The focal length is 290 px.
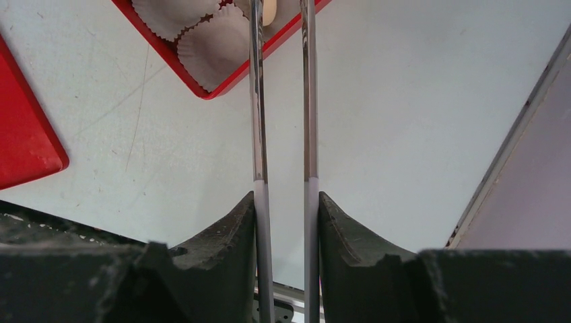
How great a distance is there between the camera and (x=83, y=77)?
1.095ft

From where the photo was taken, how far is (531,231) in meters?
0.343

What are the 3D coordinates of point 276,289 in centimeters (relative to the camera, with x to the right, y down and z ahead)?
(-1.7, 18.1, 41.0)

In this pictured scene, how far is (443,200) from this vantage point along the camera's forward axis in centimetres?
37.0

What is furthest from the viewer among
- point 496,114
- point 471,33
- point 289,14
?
point 496,114

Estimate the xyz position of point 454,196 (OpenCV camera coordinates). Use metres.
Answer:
(0.212, 0.044, 0.368)

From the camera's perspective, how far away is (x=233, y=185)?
0.369 m

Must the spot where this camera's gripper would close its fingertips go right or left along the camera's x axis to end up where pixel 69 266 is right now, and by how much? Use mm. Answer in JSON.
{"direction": "left", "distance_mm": 25}

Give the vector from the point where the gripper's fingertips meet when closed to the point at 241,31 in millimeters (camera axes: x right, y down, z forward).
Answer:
(-48, -154, 153)

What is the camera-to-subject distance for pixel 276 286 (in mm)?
411

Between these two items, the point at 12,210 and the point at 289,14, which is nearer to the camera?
the point at 289,14

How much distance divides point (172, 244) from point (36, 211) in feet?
0.607

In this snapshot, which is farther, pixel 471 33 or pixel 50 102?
pixel 50 102

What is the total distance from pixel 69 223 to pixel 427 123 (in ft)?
1.579

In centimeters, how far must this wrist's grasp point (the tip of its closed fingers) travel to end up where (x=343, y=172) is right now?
22.4

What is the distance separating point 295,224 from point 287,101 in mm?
160

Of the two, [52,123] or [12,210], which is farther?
[12,210]

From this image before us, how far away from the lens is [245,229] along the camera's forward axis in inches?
4.05

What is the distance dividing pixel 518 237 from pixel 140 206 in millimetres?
480

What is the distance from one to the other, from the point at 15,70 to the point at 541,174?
629mm

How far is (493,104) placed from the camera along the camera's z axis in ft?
1.101

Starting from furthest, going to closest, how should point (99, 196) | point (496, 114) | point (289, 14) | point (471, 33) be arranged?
point (99, 196) > point (496, 114) > point (471, 33) > point (289, 14)

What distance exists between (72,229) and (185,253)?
419 mm

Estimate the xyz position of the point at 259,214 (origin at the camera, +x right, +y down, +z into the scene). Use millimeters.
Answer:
(-12, 23, 125)

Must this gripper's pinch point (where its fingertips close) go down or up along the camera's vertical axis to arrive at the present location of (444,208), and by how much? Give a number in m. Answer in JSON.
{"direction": "down", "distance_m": 0.043}

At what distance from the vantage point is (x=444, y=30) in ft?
1.033

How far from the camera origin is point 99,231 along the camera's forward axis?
1.284ft
